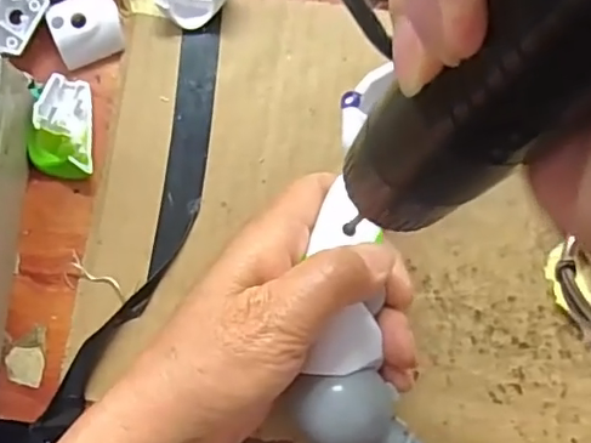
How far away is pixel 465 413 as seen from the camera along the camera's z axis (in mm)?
297

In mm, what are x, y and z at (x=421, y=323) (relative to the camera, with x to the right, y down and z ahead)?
(52, 43, 301)

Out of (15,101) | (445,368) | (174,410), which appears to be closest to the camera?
(174,410)

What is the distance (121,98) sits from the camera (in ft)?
1.007

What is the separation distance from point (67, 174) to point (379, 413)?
0.165 m

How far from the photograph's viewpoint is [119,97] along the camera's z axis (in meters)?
0.308

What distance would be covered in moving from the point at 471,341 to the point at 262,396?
4.32 inches

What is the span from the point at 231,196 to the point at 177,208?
24 millimetres

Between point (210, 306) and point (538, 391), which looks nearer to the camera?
point (210, 306)

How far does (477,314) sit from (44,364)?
18.7cm

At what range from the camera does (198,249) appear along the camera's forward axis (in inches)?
11.66

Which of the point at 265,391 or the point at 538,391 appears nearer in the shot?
the point at 265,391

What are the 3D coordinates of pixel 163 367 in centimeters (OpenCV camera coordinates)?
(-4.5, 5.0, 23.0)

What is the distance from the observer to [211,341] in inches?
9.01

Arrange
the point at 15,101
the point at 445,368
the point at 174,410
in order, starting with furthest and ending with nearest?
the point at 445,368 → the point at 15,101 → the point at 174,410

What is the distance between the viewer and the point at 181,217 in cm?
29.7

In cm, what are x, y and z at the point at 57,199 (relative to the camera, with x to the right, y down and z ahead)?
(-10.7, -1.0, 29.9)

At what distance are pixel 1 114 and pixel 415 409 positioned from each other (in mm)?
207

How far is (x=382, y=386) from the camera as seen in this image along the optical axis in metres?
0.265

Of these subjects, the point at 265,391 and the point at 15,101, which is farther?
the point at 15,101

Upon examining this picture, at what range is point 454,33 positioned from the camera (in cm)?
11.3

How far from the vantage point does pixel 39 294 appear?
29.0 cm

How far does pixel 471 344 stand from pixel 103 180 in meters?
0.173
